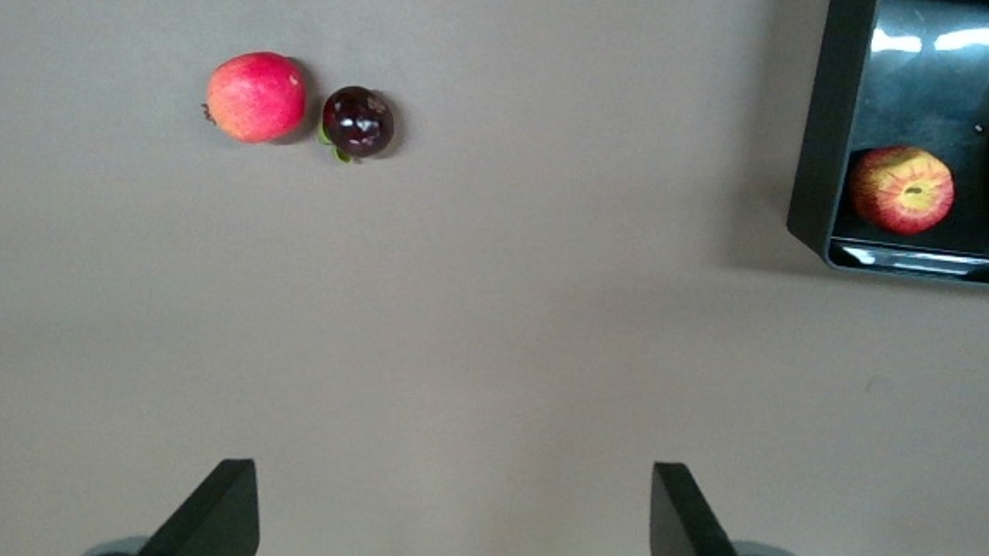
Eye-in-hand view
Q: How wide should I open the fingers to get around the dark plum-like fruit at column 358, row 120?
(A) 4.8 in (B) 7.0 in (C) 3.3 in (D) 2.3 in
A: (D)
